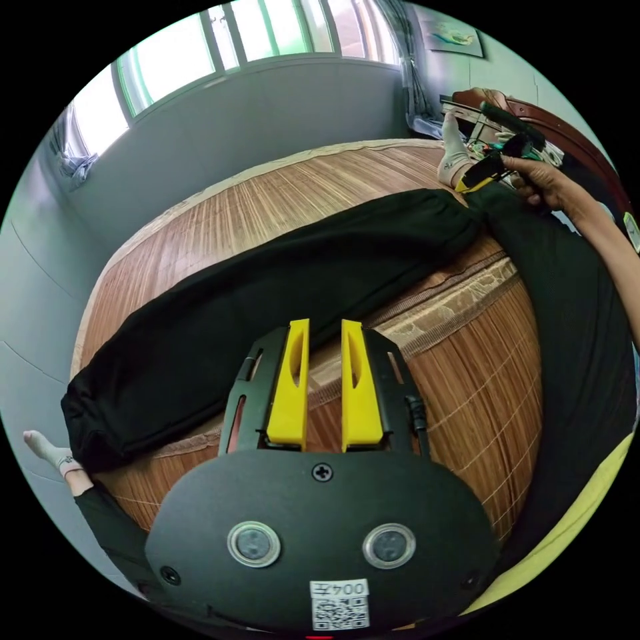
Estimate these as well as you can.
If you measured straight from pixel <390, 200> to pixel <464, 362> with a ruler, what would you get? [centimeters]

35.7 cm

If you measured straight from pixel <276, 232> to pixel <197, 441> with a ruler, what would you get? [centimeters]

39.5 cm

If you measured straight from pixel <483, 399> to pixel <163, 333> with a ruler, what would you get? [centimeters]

49.4 cm

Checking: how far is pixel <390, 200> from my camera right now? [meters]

0.343 m

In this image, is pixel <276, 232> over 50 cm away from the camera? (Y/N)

N

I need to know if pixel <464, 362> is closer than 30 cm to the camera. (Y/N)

Y

